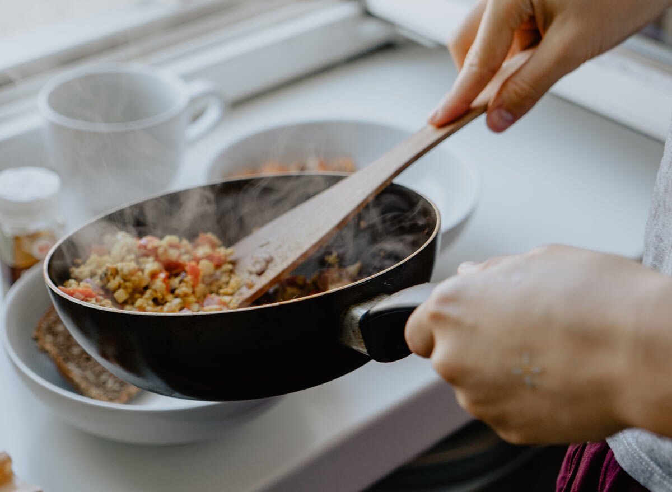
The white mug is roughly 10 centimetres across.
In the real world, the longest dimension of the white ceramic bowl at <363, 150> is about 21 centimetres.
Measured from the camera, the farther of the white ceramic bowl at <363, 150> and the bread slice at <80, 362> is the white ceramic bowl.
